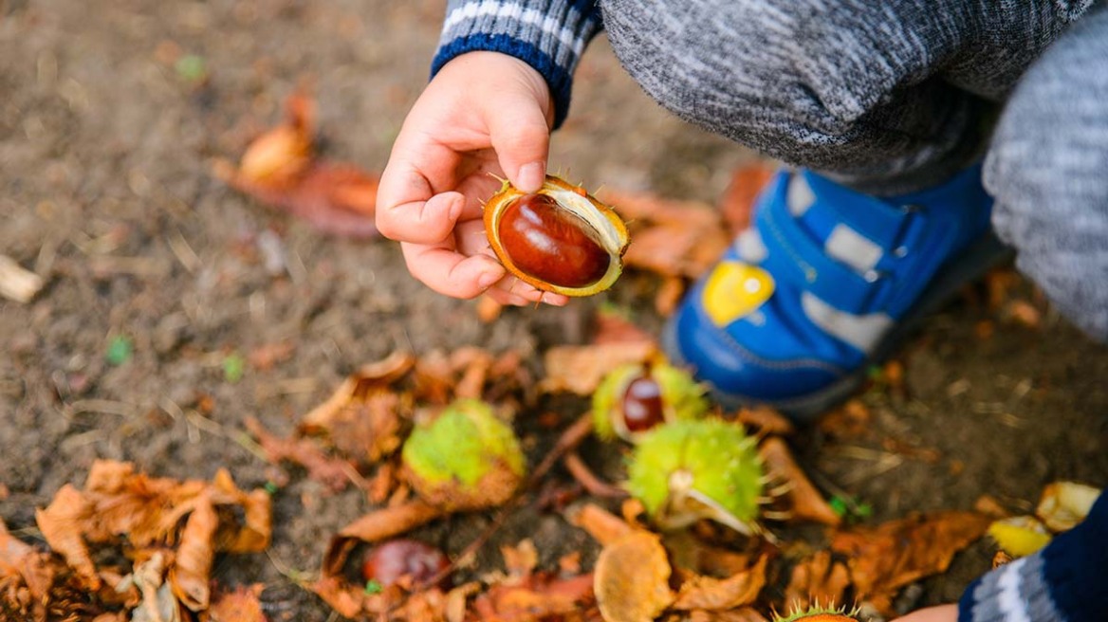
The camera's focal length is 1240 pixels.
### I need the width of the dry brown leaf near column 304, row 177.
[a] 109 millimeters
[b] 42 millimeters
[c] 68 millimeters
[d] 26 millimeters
c

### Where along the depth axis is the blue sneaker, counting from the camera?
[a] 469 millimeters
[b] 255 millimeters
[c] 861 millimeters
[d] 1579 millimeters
a

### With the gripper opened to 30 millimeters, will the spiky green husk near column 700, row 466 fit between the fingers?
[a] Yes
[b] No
b

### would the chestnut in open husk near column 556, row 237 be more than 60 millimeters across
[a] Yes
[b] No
b

